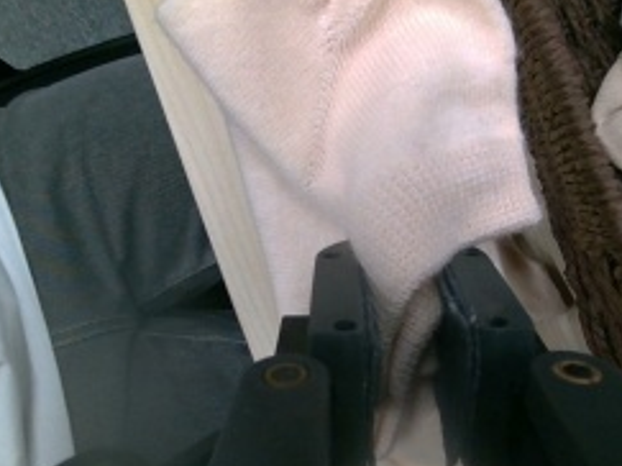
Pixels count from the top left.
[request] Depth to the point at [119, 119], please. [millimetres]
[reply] 395
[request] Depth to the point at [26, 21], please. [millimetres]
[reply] 1145
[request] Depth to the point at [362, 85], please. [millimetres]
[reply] 110
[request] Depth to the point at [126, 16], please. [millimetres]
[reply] 1090
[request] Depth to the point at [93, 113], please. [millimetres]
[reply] 398
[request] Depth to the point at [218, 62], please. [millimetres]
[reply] 111
